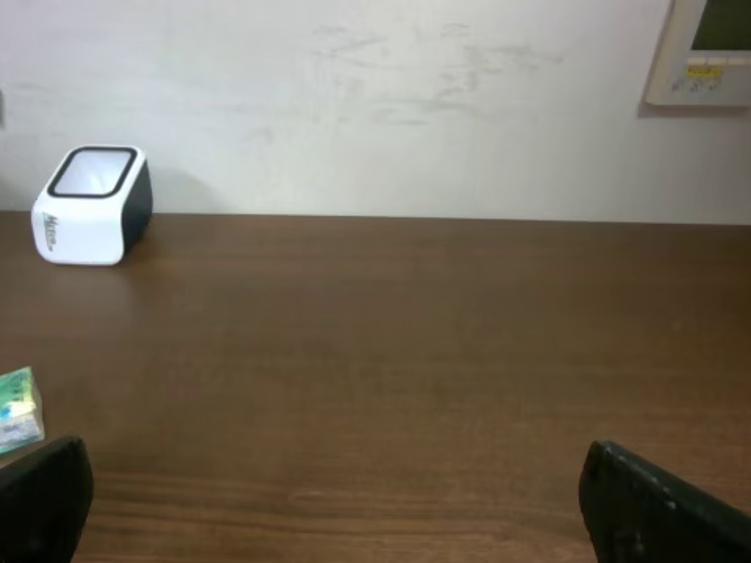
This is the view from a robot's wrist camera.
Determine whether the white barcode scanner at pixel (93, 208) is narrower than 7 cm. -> No.
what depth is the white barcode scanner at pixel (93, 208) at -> The white barcode scanner at pixel (93, 208) has a depth from the camera of 48.7 cm.
